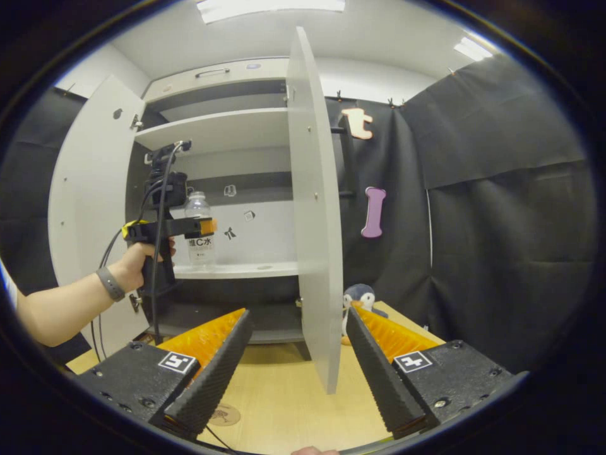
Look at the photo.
**Is the small penguin toy located at (357, 297) more remote from the camera than the bottle located at (197, 208)? Write 1 for yes and 0 for no.**
1

**Is the spot at pixel (242, 214) more remote from the camera than the shelf located at (243, 270)? Write 1 for yes and 0 for no.**
1

**Is the spot at pixel (141, 312) more remote from the camera than the spot at pixel (316, 154)? Write 1 for yes and 0 for no.**
1

